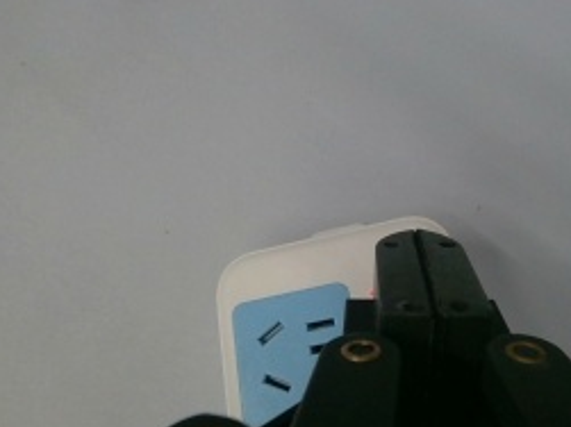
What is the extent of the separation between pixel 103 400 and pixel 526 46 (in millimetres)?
193

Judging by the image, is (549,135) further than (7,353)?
No

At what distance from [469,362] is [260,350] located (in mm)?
76

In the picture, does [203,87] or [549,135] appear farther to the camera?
[203,87]

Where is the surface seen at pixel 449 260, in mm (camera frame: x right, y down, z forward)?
(30, 8, 87)

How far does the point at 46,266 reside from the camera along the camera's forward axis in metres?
0.20

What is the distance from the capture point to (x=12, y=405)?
0.19m

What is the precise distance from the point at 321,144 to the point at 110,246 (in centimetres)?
8.8

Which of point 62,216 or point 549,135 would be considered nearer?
point 549,135

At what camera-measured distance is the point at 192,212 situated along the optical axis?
189 mm

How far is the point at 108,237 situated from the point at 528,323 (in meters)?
0.15

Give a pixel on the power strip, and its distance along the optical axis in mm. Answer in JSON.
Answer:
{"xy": [274, 341], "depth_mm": 137}

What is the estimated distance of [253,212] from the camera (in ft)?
0.60

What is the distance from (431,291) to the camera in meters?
0.08

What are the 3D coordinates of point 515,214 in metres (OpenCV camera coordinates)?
(0.077, 0.000, 0.156)

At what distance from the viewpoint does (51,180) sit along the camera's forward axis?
0.21 metres

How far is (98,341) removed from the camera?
18.4cm

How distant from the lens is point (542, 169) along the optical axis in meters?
0.16
